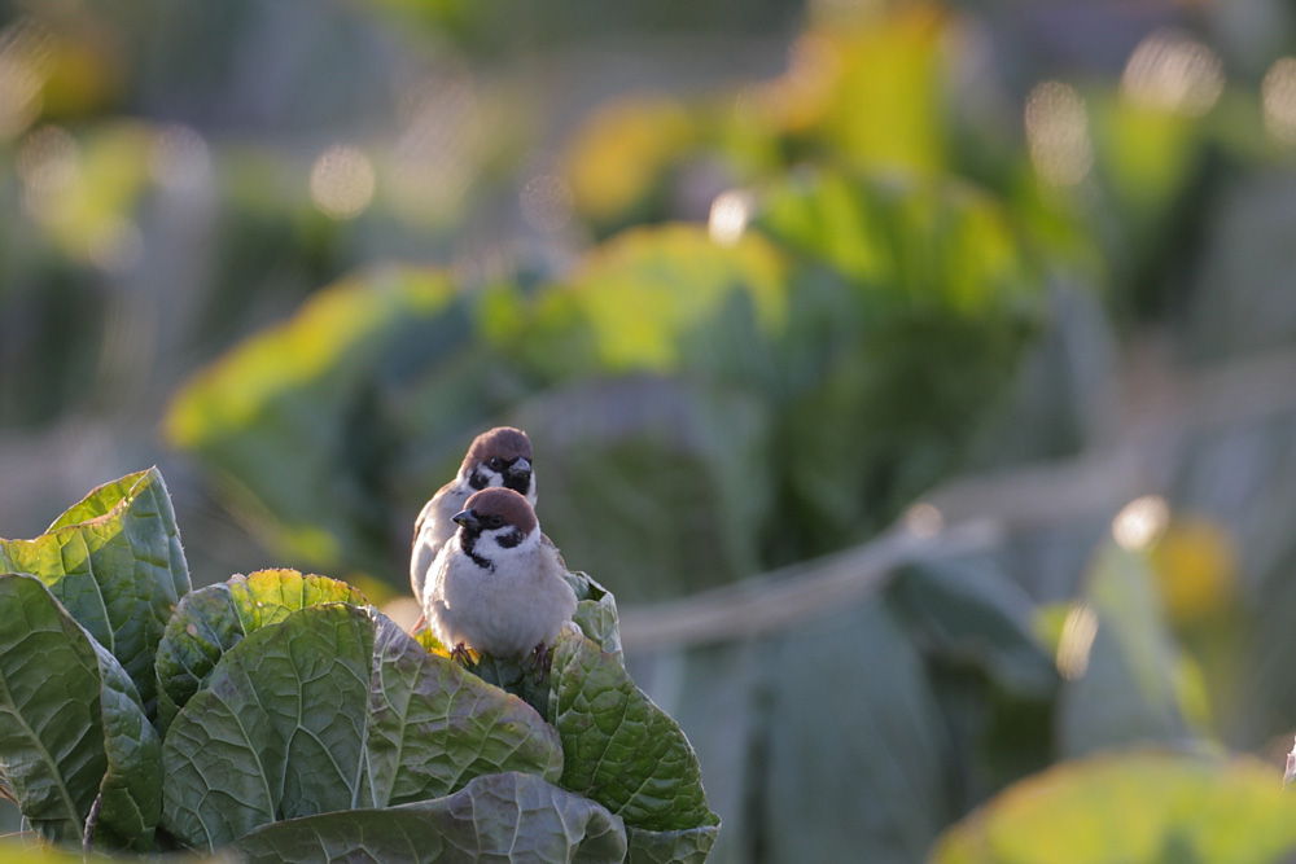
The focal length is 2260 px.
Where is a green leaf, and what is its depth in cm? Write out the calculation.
Location: (337, 728)
Opposite edges: (162, 751), (524, 705)
Span in the image = √((524 - 162)² + (751 - 705)²) = 365 px
Physical span ≈ 16.9 cm
Distance from the camera = focal length · physical span / span in the image = 2260 · 16.9 / 365 = 104.6 cm
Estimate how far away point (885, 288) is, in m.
1.778
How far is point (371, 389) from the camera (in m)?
1.874
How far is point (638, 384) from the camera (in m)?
1.680
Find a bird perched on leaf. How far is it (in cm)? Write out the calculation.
Location: (471, 478)
Opposite edges: (410, 586), (524, 432)
Span in the image = √((524 - 410)² + (586 - 432)²) = 192 px
Physical span ≈ 11.3 cm
Distance from the camera = focal length · physical span / span in the image = 2260 · 11.3 / 192 = 133.0 cm
